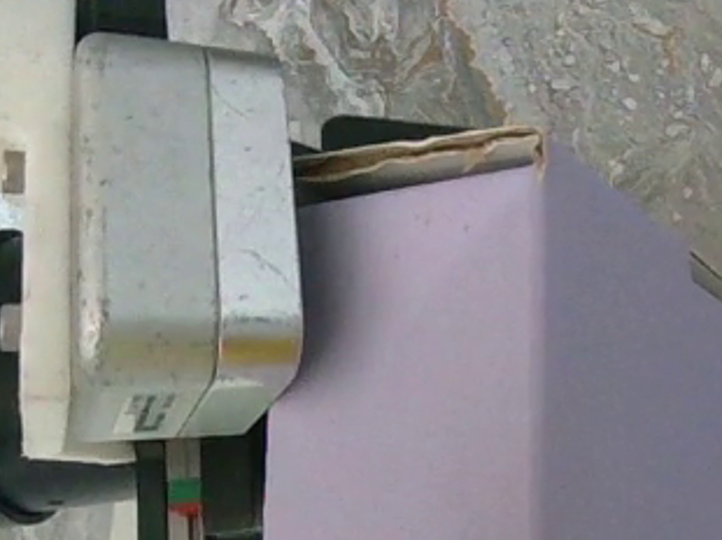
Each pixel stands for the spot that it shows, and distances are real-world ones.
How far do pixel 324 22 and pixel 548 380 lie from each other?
24.4cm

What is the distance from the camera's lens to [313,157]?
119mm

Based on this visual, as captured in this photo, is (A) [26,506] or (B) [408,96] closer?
(A) [26,506]

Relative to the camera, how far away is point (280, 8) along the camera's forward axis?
0.33 meters

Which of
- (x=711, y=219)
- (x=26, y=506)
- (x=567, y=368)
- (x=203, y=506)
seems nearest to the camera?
(x=567, y=368)

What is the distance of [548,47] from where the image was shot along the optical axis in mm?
265

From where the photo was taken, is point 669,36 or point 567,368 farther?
point 669,36

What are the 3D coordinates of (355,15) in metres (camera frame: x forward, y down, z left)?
(0.311, -0.085, 0.001)

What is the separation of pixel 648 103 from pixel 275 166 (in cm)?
16.3

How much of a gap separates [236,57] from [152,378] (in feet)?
0.13

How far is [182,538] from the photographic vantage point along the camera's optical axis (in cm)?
15.3

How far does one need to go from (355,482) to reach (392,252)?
1.05 inches

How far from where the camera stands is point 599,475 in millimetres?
101

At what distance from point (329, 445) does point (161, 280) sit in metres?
0.03

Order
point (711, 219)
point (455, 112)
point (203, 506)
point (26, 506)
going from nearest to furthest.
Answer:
point (203, 506), point (26, 506), point (711, 219), point (455, 112)

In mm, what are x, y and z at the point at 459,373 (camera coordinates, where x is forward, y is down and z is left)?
(98, 11, -11)

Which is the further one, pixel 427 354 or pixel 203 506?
pixel 203 506

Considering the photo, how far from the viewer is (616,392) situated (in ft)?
0.36

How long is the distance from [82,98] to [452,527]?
62mm

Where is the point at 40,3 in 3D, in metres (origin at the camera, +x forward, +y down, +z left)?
(0.111, -0.031, 0.036)

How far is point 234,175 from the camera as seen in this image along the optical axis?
0.11 metres

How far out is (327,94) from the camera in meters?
0.31

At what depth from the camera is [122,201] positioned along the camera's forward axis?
0.10 meters
